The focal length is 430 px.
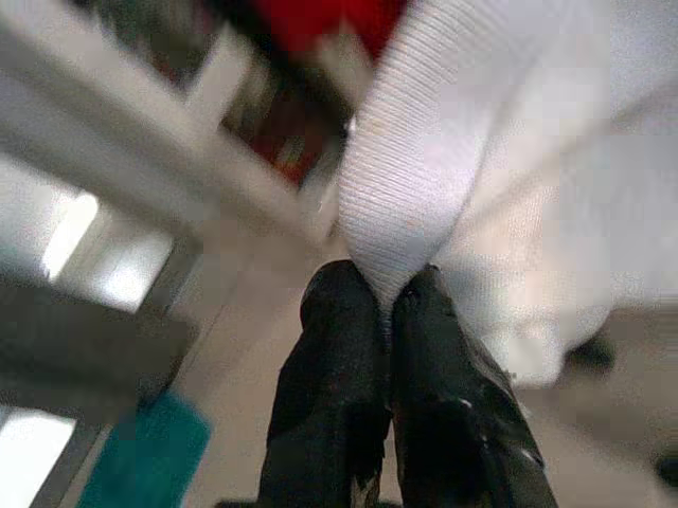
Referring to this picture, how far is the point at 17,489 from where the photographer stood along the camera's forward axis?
1.069 metres

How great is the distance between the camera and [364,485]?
0.061 meters

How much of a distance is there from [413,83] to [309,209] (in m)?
0.914

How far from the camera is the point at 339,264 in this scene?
7.4 cm

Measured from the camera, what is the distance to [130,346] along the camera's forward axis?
38.10 inches

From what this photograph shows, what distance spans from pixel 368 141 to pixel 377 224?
14 millimetres

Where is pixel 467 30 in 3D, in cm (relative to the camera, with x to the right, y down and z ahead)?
(1.9, -3.4, 6.5)

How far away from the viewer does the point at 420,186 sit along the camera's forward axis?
0.070 meters

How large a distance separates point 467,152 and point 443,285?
23 millimetres

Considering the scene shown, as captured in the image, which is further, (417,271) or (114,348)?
(114,348)

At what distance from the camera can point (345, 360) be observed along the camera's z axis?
6.3cm

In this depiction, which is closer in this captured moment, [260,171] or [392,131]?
[392,131]

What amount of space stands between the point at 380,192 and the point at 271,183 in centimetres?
83.5

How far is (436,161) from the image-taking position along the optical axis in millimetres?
70

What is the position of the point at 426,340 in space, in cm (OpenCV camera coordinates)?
(1.2, 1.3, 6.5)

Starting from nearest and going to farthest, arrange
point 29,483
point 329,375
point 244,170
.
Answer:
point 329,375
point 244,170
point 29,483

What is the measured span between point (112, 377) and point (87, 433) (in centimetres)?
33.3

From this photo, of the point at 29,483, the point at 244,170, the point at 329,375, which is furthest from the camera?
the point at 29,483

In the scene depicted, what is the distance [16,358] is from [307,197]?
2.175 ft

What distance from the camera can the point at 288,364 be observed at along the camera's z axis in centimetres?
6.8

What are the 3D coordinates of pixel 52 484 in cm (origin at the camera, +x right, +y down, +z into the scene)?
(-76.5, 60.5, 110.9)

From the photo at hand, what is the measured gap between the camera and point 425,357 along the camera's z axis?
0.063 m

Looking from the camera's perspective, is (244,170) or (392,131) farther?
(244,170)
